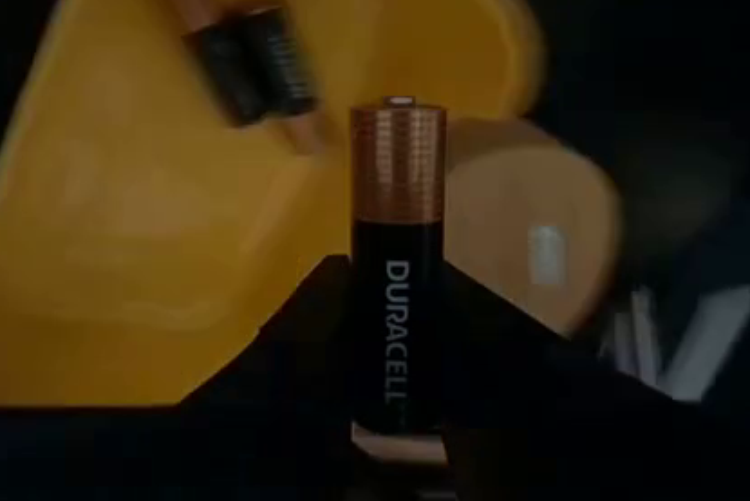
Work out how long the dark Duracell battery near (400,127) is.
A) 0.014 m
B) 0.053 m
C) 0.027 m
B
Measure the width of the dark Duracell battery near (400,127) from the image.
0.014 m.
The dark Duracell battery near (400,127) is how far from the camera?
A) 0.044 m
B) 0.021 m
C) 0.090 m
C
